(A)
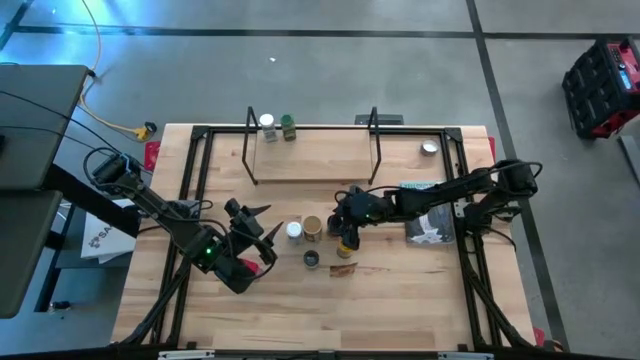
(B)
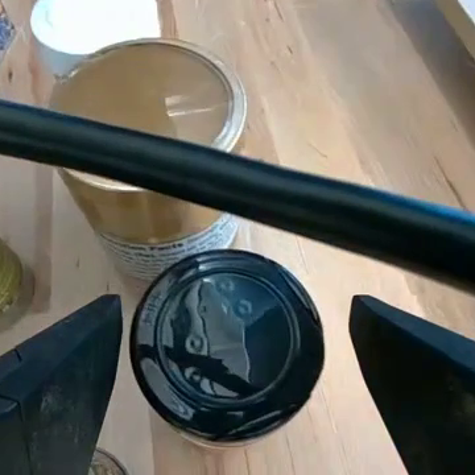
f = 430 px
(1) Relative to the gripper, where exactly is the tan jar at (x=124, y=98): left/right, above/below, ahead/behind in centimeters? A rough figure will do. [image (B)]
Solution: 3 cm left, 5 cm up and 3 cm forward.
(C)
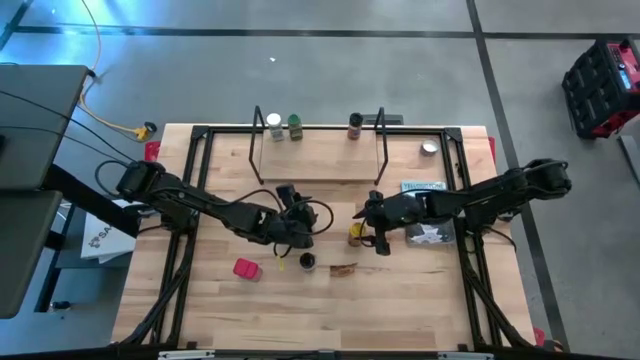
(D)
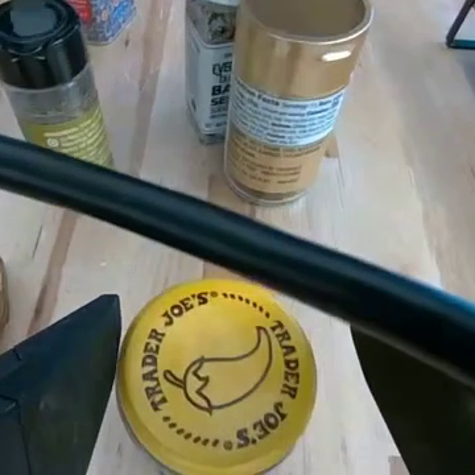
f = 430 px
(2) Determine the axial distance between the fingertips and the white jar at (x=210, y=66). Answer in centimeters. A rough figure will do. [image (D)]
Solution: 16 cm forward.
